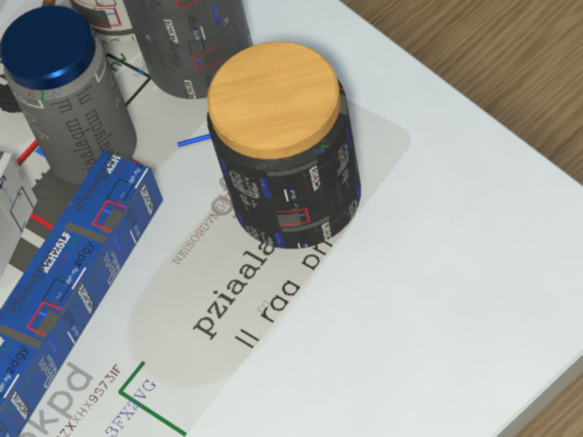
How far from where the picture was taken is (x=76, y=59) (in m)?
0.907

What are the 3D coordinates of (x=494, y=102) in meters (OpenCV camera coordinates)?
(0.291, -0.167, 2.049)

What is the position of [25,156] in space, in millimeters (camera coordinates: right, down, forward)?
(-193, -45, 1032)

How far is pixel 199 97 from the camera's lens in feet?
3.377

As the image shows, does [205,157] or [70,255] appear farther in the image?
[205,157]

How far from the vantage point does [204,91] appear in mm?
1023

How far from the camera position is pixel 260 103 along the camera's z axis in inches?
34.46

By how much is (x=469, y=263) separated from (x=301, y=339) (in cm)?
12.2

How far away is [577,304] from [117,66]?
1.265 feet

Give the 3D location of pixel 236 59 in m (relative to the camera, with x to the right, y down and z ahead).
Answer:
(-0.035, -0.100, 0.896)

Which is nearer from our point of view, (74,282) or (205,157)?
(74,282)

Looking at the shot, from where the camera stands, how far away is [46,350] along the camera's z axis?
2.984ft

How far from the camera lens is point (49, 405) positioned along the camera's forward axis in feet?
3.032

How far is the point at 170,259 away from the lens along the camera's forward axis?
97.0 cm

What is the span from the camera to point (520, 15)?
2125 millimetres

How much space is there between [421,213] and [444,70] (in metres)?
1.155

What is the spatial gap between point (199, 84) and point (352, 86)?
0.110 m

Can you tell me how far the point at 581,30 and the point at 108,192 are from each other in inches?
50.89

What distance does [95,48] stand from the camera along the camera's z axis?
3.036 feet

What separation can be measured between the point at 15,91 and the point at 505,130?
334 millimetres
